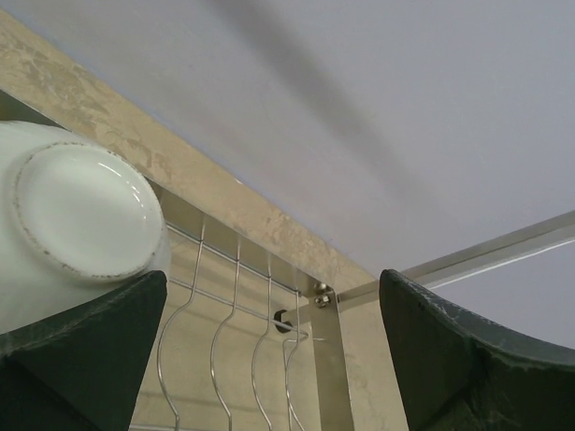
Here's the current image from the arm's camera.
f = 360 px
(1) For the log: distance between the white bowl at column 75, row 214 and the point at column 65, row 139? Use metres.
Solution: 0.030 m
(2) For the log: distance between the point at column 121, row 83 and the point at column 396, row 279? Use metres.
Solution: 0.306 m
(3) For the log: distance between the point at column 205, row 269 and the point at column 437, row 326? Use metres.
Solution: 0.259 m
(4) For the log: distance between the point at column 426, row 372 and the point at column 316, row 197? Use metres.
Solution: 0.375 m
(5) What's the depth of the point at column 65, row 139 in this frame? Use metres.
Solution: 0.128 m
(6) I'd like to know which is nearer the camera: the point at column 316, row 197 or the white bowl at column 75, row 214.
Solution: The white bowl at column 75, row 214
